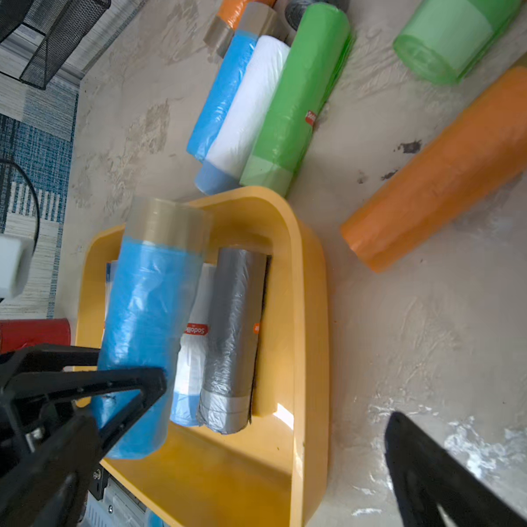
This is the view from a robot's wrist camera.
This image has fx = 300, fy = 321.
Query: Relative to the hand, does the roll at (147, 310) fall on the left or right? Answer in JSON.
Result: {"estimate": "left"}
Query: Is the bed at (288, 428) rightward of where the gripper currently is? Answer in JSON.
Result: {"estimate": null}
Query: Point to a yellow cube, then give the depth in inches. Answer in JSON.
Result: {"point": null, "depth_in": null}
